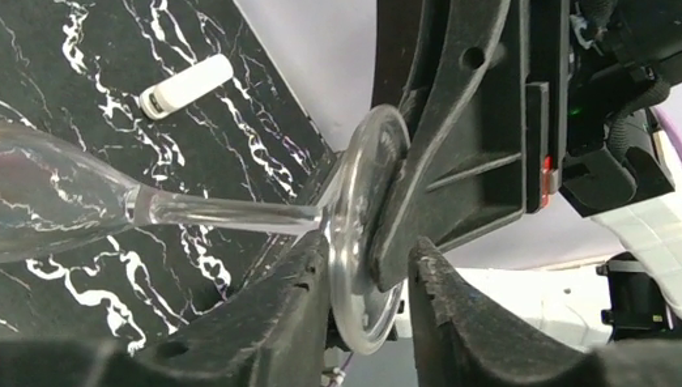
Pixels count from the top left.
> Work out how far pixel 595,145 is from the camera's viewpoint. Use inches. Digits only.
11.2
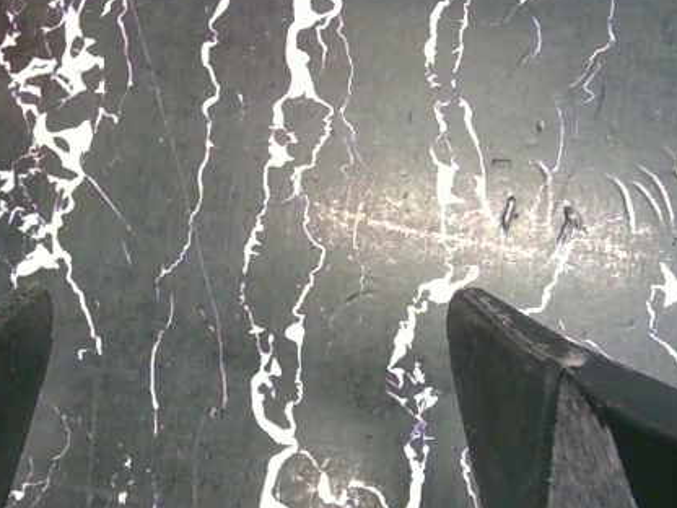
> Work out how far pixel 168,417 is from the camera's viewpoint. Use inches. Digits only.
10.7
